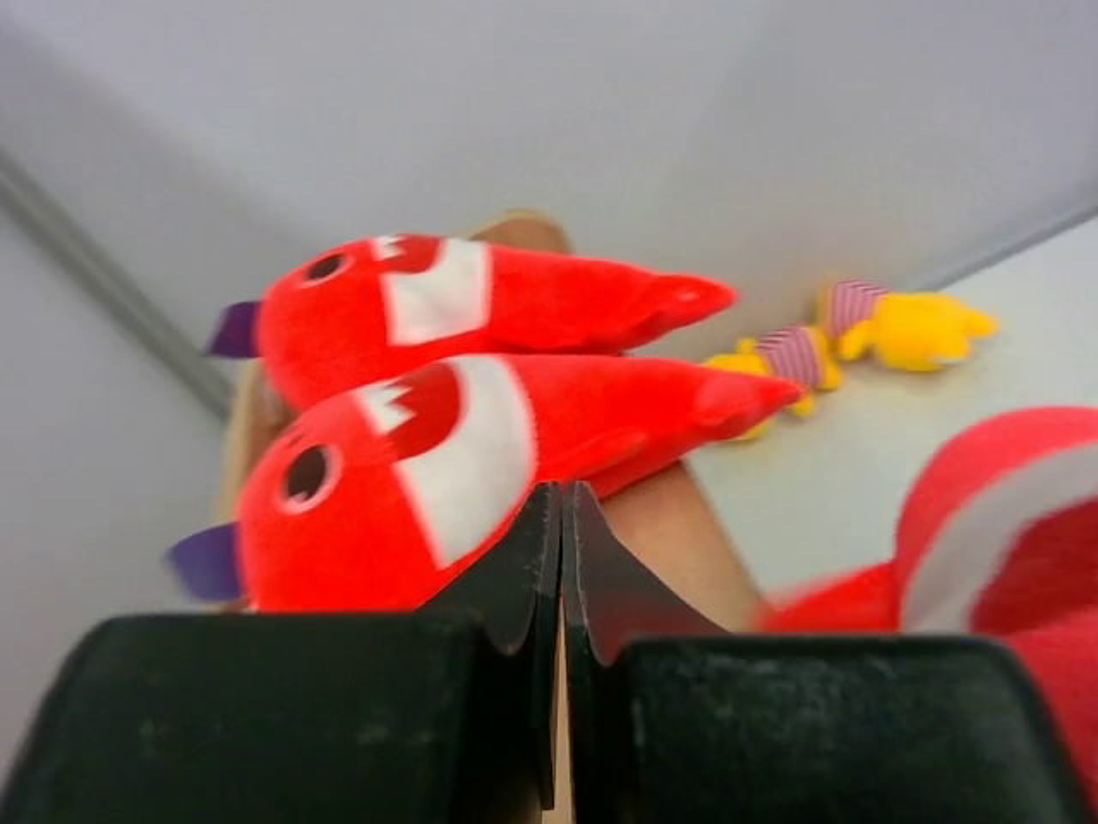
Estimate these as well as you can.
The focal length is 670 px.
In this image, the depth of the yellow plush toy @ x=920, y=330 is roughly 75.5 centimetres.
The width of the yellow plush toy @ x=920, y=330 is 9.1 centimetres.
